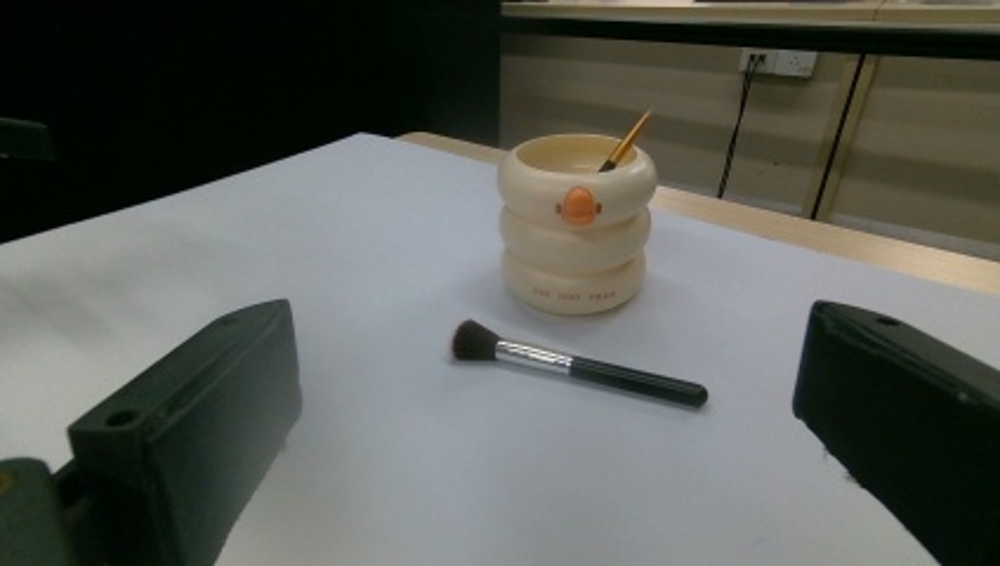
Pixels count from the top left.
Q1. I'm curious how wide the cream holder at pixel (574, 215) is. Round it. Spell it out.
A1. Ten centimetres

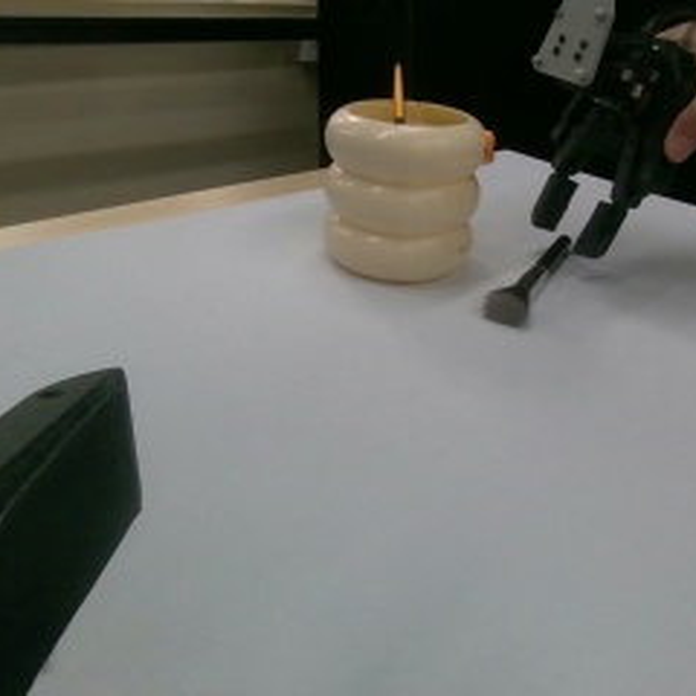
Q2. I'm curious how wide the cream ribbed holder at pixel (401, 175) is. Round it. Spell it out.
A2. Nine centimetres

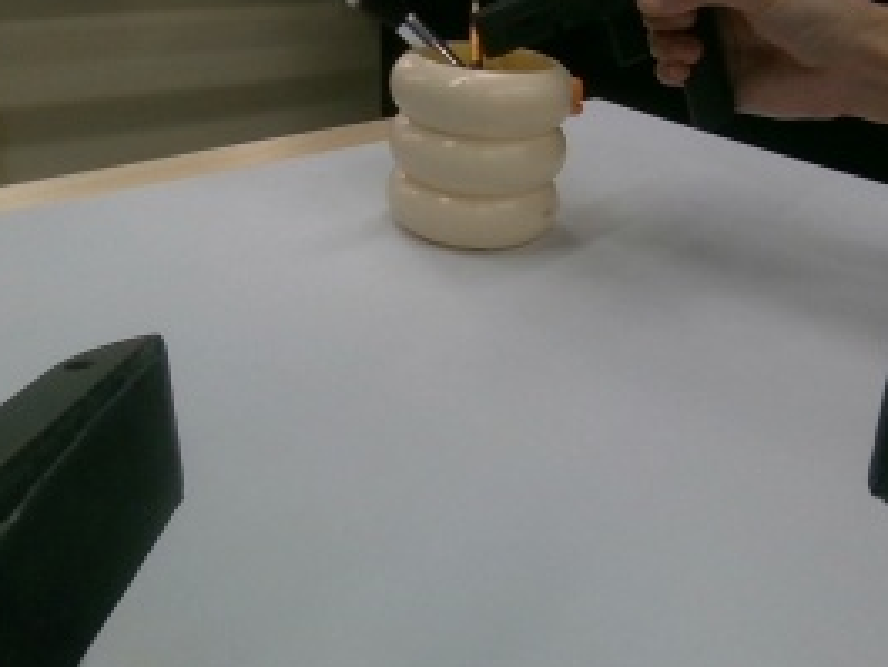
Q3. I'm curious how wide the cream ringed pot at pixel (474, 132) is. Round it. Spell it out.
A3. Nine centimetres

